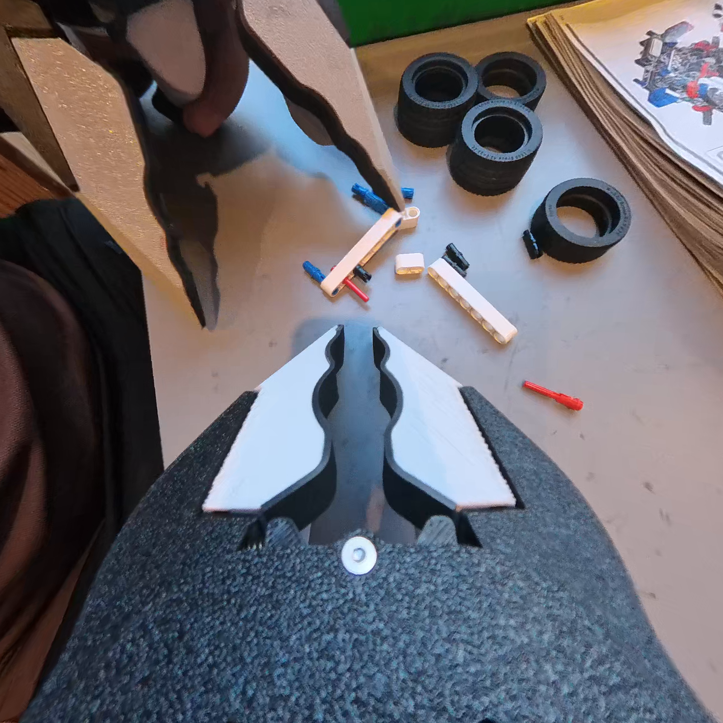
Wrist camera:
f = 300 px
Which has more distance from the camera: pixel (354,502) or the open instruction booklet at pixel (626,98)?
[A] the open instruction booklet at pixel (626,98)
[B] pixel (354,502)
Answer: A
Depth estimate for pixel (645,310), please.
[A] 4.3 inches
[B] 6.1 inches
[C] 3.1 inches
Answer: B
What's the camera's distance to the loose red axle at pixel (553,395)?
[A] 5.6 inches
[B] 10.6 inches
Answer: A
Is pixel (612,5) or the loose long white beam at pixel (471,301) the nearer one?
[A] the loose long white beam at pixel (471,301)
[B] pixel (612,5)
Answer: A
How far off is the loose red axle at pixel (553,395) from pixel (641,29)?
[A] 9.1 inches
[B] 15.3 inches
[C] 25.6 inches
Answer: A
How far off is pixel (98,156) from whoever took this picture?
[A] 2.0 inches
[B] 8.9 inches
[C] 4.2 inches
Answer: C
